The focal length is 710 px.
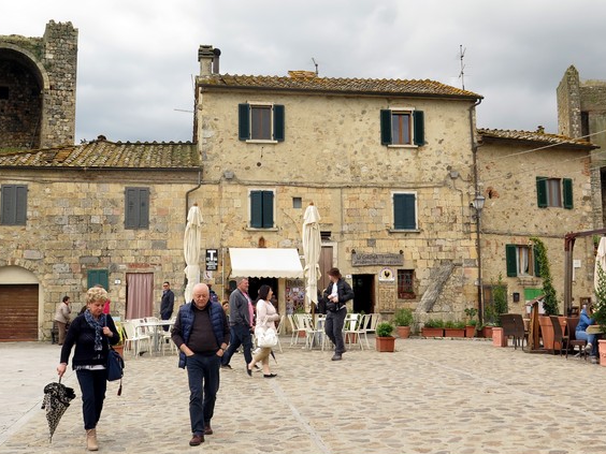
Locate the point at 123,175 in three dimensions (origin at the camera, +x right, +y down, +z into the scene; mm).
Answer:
(-5823, -1674, 23150)

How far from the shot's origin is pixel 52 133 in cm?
3538

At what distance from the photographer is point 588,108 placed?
35806 mm

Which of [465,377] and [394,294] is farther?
[394,294]

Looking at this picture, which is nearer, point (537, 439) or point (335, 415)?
point (537, 439)

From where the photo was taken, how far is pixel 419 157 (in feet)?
80.9

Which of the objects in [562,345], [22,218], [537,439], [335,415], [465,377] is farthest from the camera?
[22,218]

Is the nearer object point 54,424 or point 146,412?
point 54,424

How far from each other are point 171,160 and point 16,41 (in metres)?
16.4

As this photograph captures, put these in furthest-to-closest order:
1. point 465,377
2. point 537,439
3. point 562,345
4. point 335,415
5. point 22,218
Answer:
point 22,218 → point 562,345 → point 465,377 → point 335,415 → point 537,439

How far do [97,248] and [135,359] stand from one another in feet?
26.1

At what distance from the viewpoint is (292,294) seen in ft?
76.3

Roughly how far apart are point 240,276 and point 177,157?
17.2ft

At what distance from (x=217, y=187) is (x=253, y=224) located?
5.56 ft

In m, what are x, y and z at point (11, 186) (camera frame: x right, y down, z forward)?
(-9.25, -1.30, 22.74)

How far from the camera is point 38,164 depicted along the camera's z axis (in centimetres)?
2272

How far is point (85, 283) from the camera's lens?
74.5ft

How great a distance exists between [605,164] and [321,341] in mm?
23151

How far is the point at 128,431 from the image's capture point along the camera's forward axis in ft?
24.6

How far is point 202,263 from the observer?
2302cm

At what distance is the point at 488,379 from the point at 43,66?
3063cm

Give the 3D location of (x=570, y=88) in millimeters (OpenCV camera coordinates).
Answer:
(13247, -6876, 35128)

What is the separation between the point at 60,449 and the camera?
6.75 m
